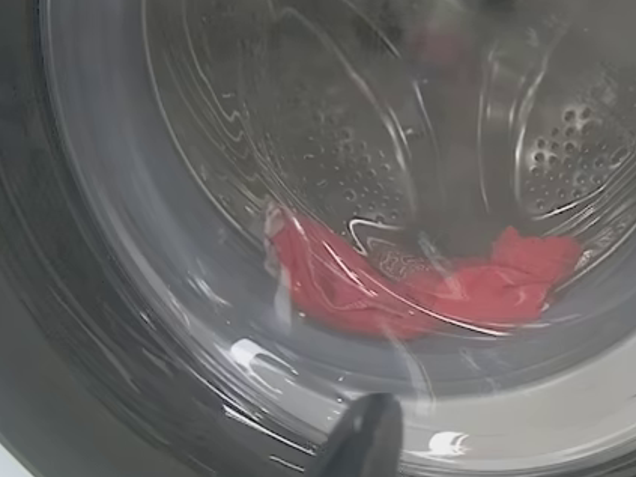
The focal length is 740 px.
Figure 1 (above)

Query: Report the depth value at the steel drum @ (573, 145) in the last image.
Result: About 37.7 centimeters.
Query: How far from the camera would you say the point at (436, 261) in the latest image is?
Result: About 42.2 centimeters.
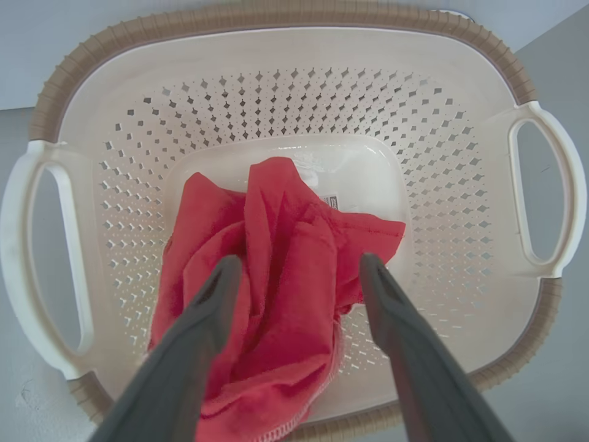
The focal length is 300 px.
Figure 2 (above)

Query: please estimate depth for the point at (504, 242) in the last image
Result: About 17.3 centimeters.
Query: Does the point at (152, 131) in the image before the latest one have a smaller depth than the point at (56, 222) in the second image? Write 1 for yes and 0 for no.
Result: 0
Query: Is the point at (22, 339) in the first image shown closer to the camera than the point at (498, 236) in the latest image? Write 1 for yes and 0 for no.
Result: 0
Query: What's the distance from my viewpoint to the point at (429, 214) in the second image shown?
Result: About 22.2 centimeters.
